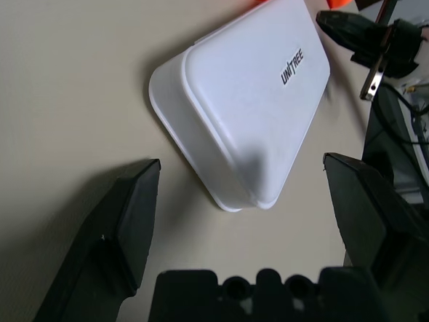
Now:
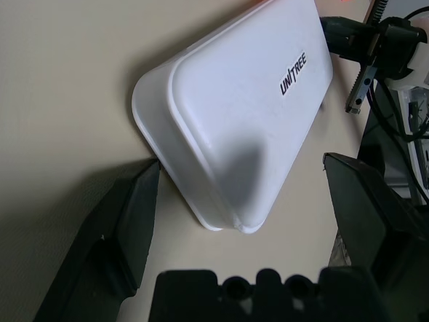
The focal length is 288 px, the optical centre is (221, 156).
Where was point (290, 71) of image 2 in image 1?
[289, 64]
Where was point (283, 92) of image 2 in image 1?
[285, 82]
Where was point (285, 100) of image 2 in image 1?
[286, 89]
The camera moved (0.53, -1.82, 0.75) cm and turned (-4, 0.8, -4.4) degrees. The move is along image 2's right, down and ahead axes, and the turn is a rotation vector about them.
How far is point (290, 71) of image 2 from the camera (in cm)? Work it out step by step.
Same point in image 1: (289, 64)
Lens distortion: small
With the camera's turn undone = (289, 64) rotated by (4, -0.8, 4.4) degrees = (294, 47)
Parallax in y = 47 - 71 = -24 px
Pixels from centre = 47 - 156 = -109 px
Depth = (focal length * move down - pixels from centre * move ahead) / parallax = (288 * (-1.82) - (-109) * 0.75) / (-24) = (-524.16 - (-81.75)) / (-24) = -442.41 / (-24) = 18.4 cm
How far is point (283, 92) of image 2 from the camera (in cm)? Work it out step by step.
Same point in image 1: (285, 82)
Lens distortion: small
With the camera's turn undone = (285, 82) rotated by (4, -0.8, 4.4) degrees = (288, 66)
Parallax in y = 66 - 92 = -26 px
Pixels from centre = 66 - 156 = -90 px
Depth = (focal length * move down - pixels from centre * move ahead) / parallax = (288 * (-1.82) - (-90) * 0.75) / (-26) = (-524.16 - (-67.5)) / (-26) = -456.66 / (-26) = 17.6 cm
